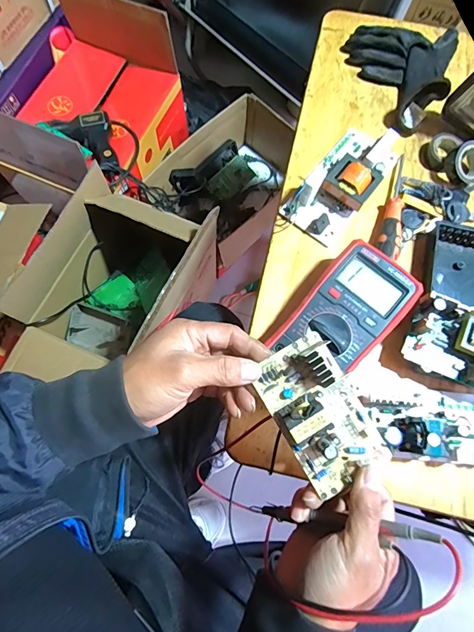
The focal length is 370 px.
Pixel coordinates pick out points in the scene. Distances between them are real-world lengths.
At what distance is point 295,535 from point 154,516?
0.207m

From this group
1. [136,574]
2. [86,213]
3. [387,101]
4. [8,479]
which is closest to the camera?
[8,479]

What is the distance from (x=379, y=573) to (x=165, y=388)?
8.25 inches

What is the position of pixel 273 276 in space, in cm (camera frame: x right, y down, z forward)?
(4.3, -4.7, 44.6)

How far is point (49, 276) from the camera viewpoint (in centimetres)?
68.2

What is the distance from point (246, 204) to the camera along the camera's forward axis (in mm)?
1027

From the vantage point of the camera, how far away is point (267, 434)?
391mm

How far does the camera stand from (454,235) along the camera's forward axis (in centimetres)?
43.8

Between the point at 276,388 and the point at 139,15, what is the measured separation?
33.56 inches

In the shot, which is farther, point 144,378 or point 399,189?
point 399,189

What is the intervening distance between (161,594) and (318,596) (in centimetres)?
17.6

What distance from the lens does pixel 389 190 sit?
0.471 metres

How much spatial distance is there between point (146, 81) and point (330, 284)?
2.559 ft

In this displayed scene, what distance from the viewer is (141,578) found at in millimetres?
360

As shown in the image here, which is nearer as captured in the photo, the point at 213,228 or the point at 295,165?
the point at 295,165

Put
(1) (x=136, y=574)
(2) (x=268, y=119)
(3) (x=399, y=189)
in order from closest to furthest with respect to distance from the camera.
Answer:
(1) (x=136, y=574)
(3) (x=399, y=189)
(2) (x=268, y=119)

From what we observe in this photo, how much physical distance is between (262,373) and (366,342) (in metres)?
0.125

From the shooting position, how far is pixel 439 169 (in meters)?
0.477

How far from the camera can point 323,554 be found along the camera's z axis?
0.914 feet

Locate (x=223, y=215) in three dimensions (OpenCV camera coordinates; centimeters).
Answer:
(-3.6, -27.4, 101.1)

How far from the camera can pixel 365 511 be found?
28.3 cm

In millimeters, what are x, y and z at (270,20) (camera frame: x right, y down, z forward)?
(79, -709, 892)

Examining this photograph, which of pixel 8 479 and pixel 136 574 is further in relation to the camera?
pixel 136 574
